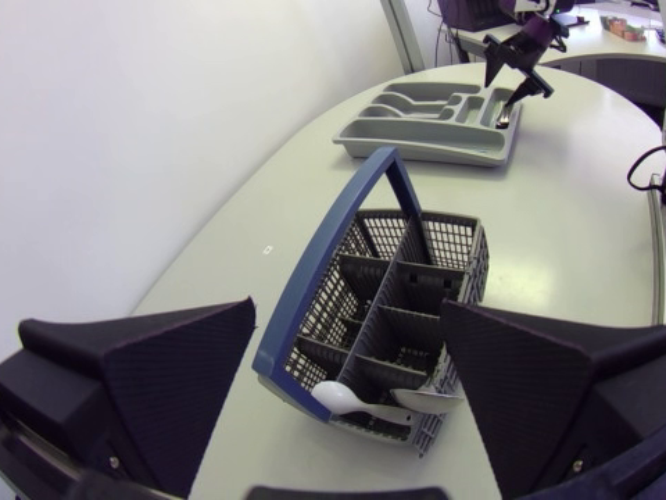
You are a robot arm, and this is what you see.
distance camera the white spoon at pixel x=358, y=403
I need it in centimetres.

23.8 centimetres

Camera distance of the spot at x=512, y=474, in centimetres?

5.1 centimetres

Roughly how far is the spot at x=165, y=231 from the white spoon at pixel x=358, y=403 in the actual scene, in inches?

24.9 inches

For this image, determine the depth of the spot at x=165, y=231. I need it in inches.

26.7 inches

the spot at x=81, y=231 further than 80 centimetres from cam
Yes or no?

No

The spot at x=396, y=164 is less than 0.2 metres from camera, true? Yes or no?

No

